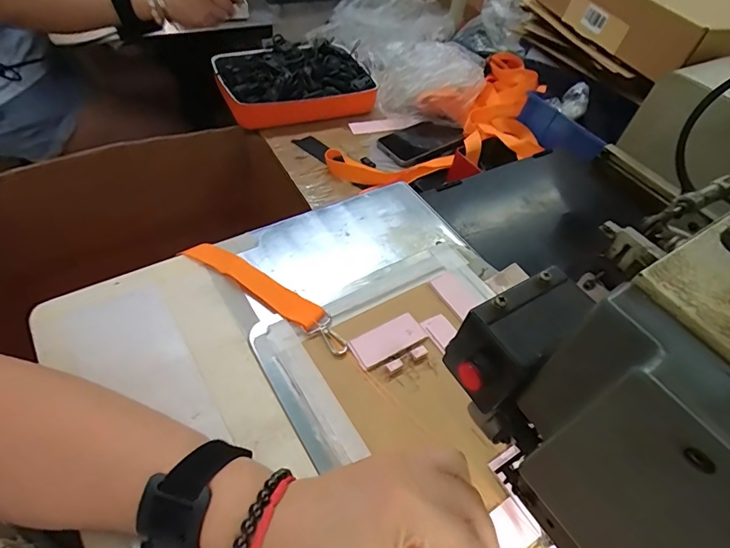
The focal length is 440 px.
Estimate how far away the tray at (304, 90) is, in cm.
78.4
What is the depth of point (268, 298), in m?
0.415
